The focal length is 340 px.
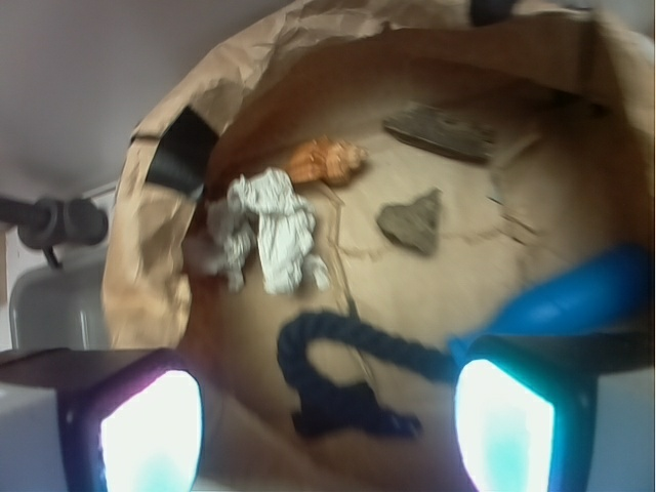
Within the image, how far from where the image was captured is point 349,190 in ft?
0.69

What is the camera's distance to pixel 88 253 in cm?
27.8

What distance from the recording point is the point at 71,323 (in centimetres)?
29.4

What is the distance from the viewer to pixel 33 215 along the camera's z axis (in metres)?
0.24

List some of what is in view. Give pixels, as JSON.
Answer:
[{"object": "orange shell", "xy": [323, 161]}, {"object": "rope", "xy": [294, 354]}, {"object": "white paper", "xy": [269, 231]}]
